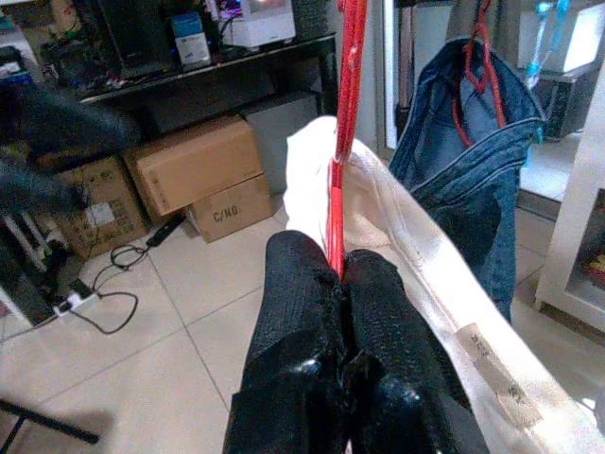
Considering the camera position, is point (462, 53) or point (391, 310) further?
point (462, 53)

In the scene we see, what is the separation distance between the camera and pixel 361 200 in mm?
133

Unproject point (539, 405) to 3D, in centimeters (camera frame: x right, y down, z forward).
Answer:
(6.6, 5.1, 10.6)

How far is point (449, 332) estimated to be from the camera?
12.1 cm

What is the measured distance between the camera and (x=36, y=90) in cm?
19.9

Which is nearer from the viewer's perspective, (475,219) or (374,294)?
(374,294)

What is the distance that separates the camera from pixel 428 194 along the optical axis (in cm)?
41.1

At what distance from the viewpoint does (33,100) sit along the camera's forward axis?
7.77 inches

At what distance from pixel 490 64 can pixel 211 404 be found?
0.977 metres

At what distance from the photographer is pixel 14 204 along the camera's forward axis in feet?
0.531

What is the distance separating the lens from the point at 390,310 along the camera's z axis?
69 mm

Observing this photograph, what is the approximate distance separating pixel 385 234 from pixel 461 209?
29.5cm

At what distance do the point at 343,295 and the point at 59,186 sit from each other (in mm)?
142

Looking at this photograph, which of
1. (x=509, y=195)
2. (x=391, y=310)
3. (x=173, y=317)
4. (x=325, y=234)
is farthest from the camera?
(x=173, y=317)

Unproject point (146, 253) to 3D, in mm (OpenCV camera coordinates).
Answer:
(-690, 132, 1665)

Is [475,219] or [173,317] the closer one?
[475,219]

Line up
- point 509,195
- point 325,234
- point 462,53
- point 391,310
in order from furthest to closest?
1. point 462,53
2. point 509,195
3. point 325,234
4. point 391,310

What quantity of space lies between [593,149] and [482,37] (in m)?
0.567

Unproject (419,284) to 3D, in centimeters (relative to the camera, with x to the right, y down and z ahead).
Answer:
(3.9, 2.0, 12.8)

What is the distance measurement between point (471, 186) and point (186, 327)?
110.2cm

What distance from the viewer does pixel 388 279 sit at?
0.259 feet

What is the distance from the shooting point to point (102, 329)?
131.9cm

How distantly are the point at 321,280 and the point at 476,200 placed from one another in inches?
13.39
